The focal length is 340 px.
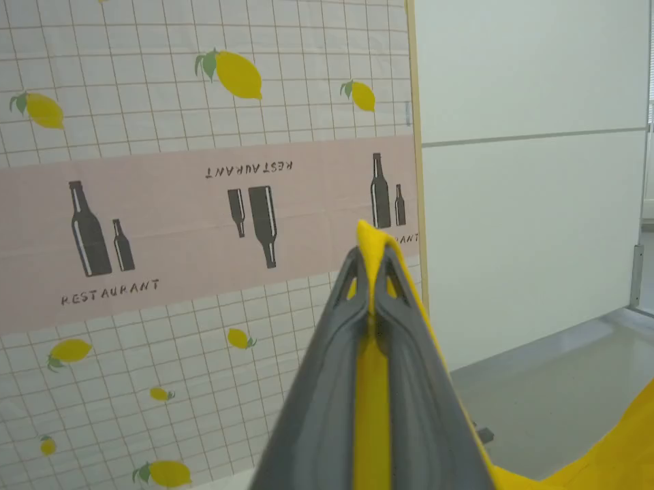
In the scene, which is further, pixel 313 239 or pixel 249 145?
pixel 313 239

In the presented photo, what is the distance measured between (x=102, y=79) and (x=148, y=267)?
35.0 cm

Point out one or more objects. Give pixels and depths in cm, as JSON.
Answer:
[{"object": "lemon-and-bottle patterned screen", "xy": [163, 205], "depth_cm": 67.0}]

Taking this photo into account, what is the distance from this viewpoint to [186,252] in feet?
2.302

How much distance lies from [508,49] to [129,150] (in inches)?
43.59

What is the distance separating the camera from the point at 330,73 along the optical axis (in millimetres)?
696

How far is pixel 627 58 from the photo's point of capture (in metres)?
1.132

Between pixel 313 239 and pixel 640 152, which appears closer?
pixel 313 239

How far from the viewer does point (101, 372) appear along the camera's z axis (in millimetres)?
707

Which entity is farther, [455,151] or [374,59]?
[455,151]

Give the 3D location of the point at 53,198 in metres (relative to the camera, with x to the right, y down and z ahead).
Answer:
(-0.487, -0.084, 0.618)

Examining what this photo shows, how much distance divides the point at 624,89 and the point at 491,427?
1376 millimetres

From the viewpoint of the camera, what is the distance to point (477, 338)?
47.59 inches

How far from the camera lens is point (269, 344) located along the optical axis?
79.3 centimetres

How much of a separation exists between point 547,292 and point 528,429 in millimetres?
532

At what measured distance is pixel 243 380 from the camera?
2.610 ft

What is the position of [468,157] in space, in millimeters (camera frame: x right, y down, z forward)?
(455, -285, 1034)

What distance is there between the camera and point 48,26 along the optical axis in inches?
21.96
